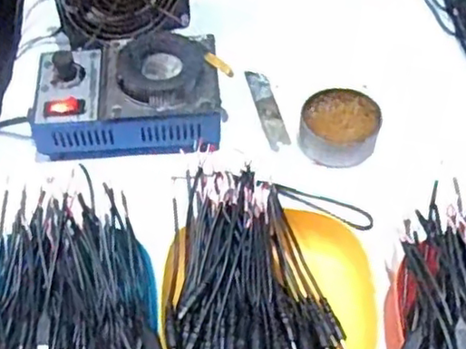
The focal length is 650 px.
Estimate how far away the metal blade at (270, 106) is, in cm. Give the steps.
Edge pixels: (248, 70), (277, 150)
Physical span ≈ 7.3 cm
Span in the image = √((277 - 248)² + (150 - 70)²) = 85 px
Distance from the camera = focal length × physical span / span in the image = 650 × 7.3 / 85 = 55.8 cm
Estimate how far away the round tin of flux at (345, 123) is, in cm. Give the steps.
Edge pixels: (299, 126), (381, 126)
Physical span ≈ 6.6 cm
Span in the image = 381 - 299 = 82 px
Distance from the camera = focal length × physical span / span in the image = 650 × 6.6 / 82 = 52.3 cm
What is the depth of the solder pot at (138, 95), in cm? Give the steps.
Edge pixels: (28, 112), (221, 100)
Physical span ≈ 15.9 cm
Span in the image = √((221 - 28)² + (112 - 100)²) = 193 px
Distance from the camera = focal length × physical span / span in the image = 650 × 15.9 / 193 = 53.5 cm
